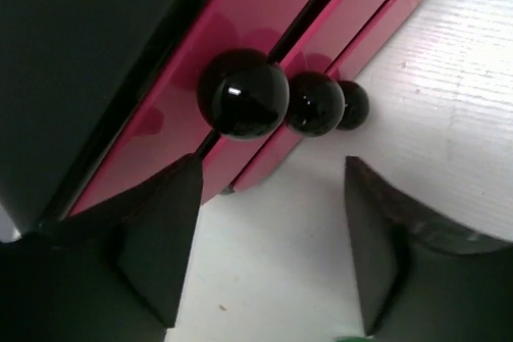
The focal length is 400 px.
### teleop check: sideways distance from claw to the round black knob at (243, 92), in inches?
Left: 0.3 inches.

